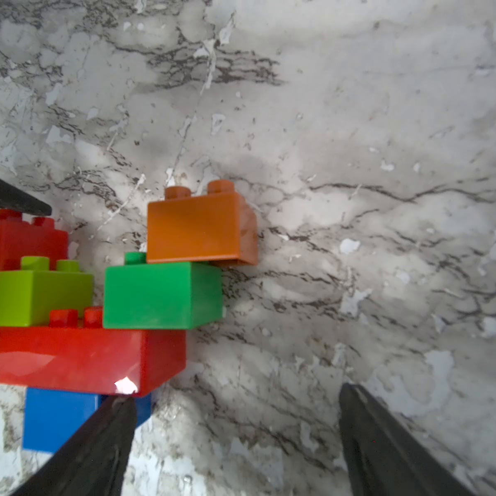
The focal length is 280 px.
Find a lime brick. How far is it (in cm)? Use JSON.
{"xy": [15, 298], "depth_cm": 10.0}
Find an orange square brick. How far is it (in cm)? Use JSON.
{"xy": [202, 228], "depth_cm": 8.8}
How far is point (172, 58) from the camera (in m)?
0.14
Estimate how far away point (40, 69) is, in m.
0.16
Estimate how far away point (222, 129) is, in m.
0.12
